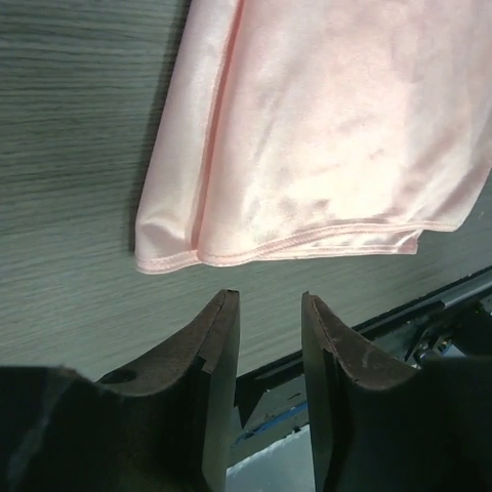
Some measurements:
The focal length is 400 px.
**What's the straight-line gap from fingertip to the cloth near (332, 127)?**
about 10.1cm

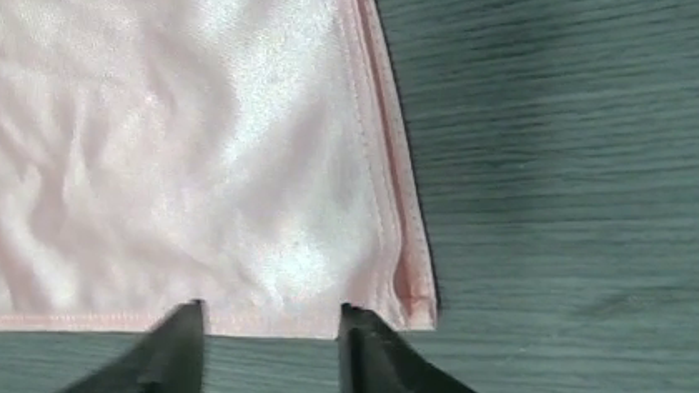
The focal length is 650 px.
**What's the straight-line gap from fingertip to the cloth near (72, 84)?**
about 11.9cm

